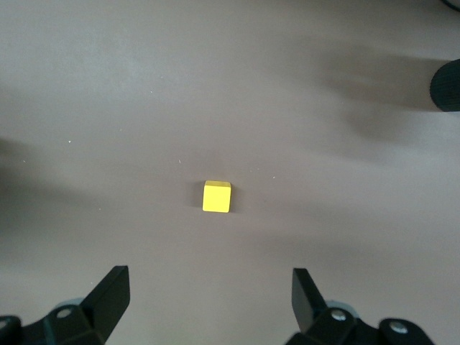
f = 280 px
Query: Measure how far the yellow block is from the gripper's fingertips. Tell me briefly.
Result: Distance from the fingertips to the yellow block: 356 mm.
